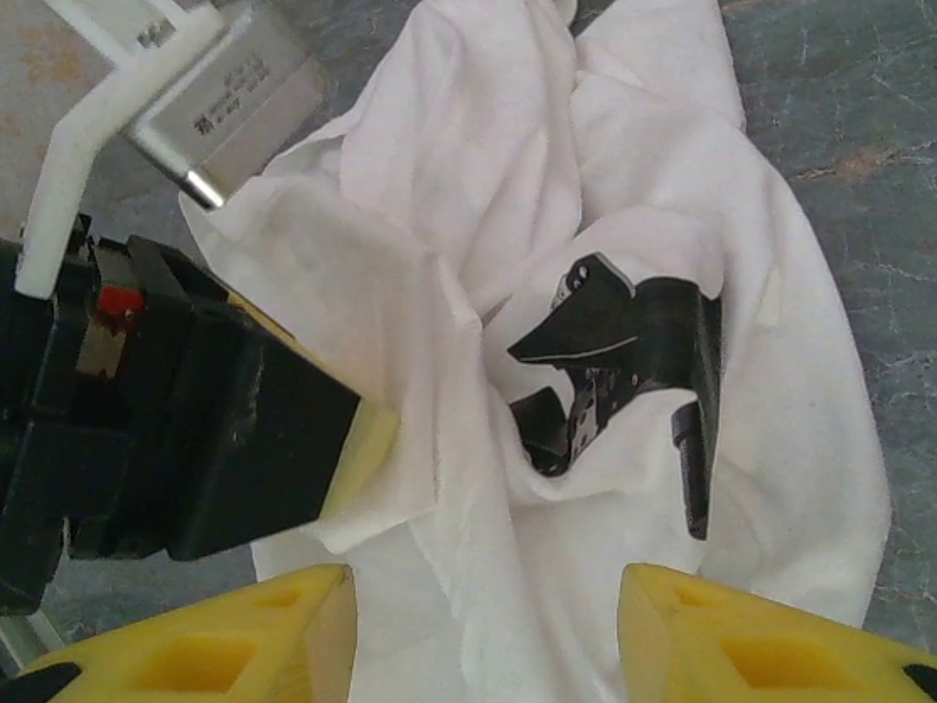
For the TCP to aim directly at the t-shirt at (511, 182), the required in-plane correction is 1 centimeter right and 2 centimeters up.
Along the gripper's pointing direction, the t-shirt at (511, 182) lies ahead of the fingertips by 17 centimeters.
